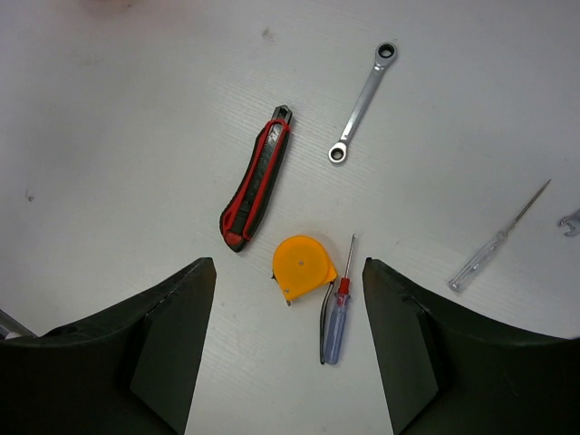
The spot at pixel <294, 111> is at a depth of 38.5 centimeters.
The spot at pixel <97, 214> is at a depth of 42.2 centimeters.
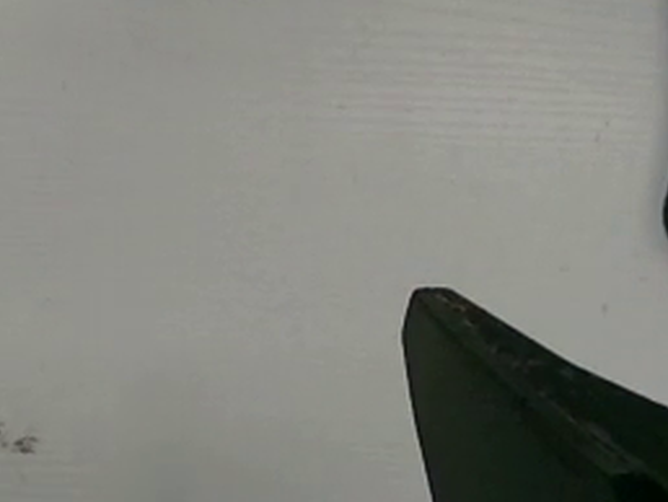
The spot at pixel <63, 45> is at a depth of 34.4 centimeters.
The spot at pixel <529, 84> is at a depth of 40.0 centimeters.
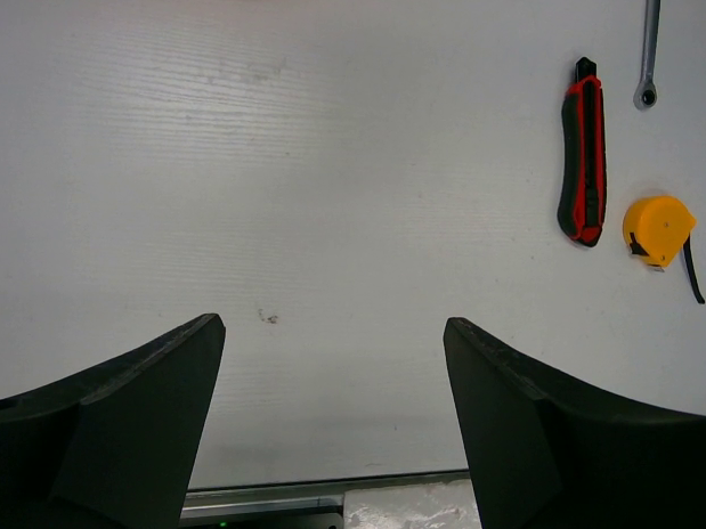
The spot at pixel <181, 196> is at a depth of 33.1 centimeters.
The spot at pixel <525, 193> is at a depth of 38.9 centimeters.
